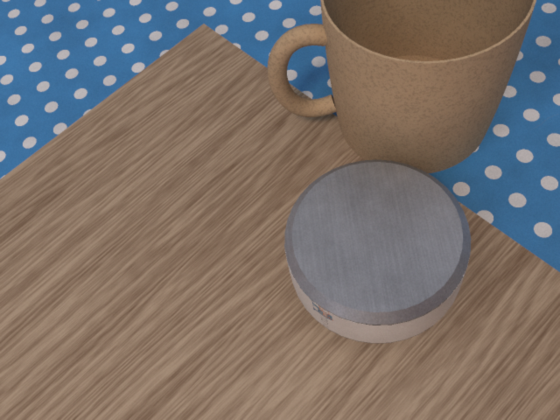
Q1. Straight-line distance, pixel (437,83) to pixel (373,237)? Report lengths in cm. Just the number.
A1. 7

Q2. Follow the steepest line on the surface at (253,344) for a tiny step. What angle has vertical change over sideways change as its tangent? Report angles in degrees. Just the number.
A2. 0

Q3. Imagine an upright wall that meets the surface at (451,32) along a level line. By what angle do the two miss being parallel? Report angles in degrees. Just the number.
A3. 5

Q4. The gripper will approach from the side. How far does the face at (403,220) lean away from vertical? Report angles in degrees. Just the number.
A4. 90

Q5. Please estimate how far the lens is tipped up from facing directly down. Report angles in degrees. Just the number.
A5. 30

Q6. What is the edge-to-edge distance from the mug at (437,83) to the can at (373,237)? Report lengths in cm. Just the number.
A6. 1

